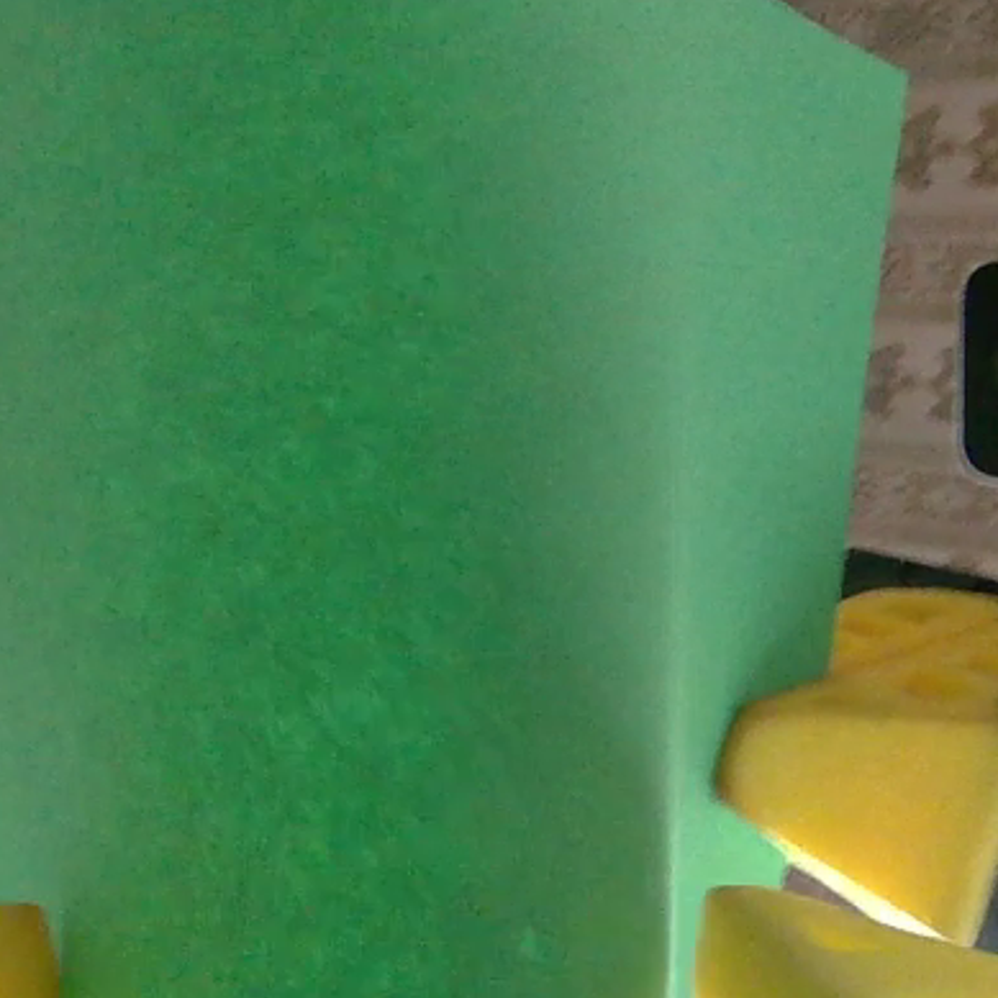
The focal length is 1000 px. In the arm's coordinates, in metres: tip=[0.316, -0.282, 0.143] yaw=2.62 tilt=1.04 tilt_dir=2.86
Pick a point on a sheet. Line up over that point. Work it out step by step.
Sheet: pixel (347, 527)
Spot straight below the gripper: (374, 944)
Offset right in the picture ≈ -0.001 m
Offset up in the picture ≈ 0.041 m
Picture right, in the arm's axes = (cos(yaw), sin(yaw)) = (cos(2.62), sin(2.62)) = (-0.867, 0.498)
Picture up, in the arm's axes = (-sin(yaw), cos(yaw)) = (-0.498, -0.867)
Move = offset right * picture right + offset up * picture up = -0.001 * (-0.867, 0.498) + 0.041 * (-0.498, -0.867) = (-0.020, -0.036) m
Goal = tip + move = (0.316, -0.282) + (-0.020, -0.036) = (0.296, -0.318) m
Length of the move = sqrt((-0.020)^2 + (-0.036)^2) = 0.041 m
Lined up already (within 0.02 m)? 0.041 >= 0.02, so no
